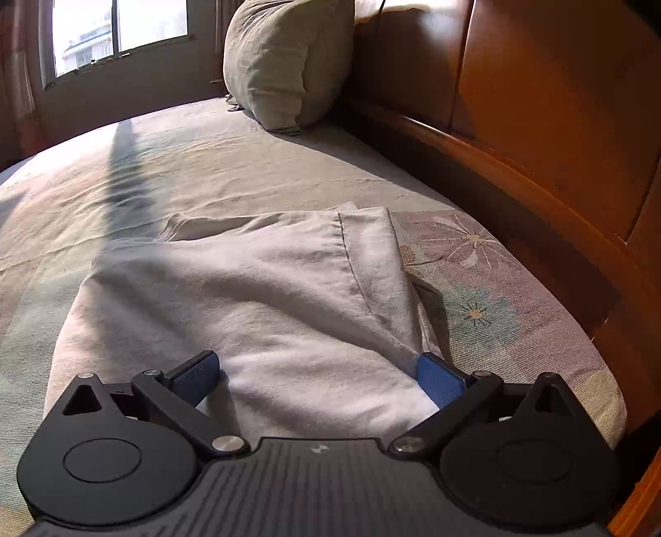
<question>Which is the more faraway one, the point at <434, 32> or the garment near <256, 298>?</question>
<answer>point at <434, 32></answer>
<question>Measured from the camera, is the point at <533, 410> farther than the point at <325, 25>?</question>
<answer>No.</answer>
<question>How far does the camera sit from the point at <402, 409>? Measure in centimetres. Round it. Just the number.</question>
<answer>11</answer>
<question>What's the range from the camera to the point at <484, 340>? Measure in centimetres. Round it. Just the number.</question>
<answer>18</answer>
<question>Tell me the distance from the camera to the point at <515, 435>. Measure in centimetres. Round it. Just the number.</question>
<answer>5</answer>
<question>What's the camera depth reading for the point at <90, 233>? Measure in centimetres. Round it. Just the number.</question>
<answer>29</answer>
<question>What's the as-the-crow-flies distance from the garment near <256, 298> to the point at <515, 435>? Measure in centimetres. Round it. Just the number.</question>
<answer>15</answer>
